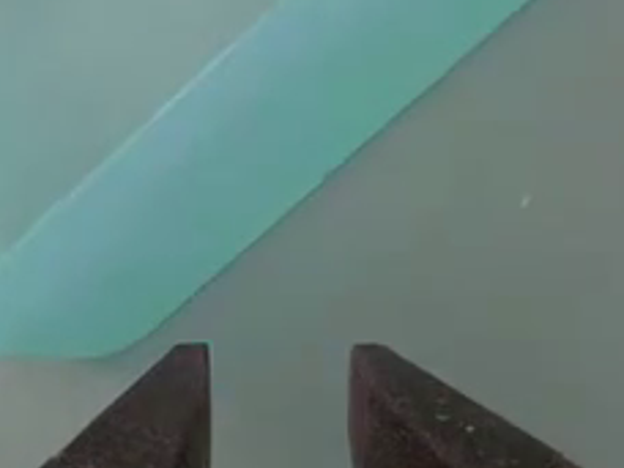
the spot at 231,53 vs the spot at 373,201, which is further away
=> The spot at 373,201 is further.
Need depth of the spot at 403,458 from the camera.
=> Estimated at 0.085 m.
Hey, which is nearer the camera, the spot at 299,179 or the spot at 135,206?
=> Should be the spot at 135,206.
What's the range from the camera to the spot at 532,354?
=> The spot at 532,354 sits about 0.163 m away.
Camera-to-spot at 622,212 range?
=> Approximately 0.166 m.
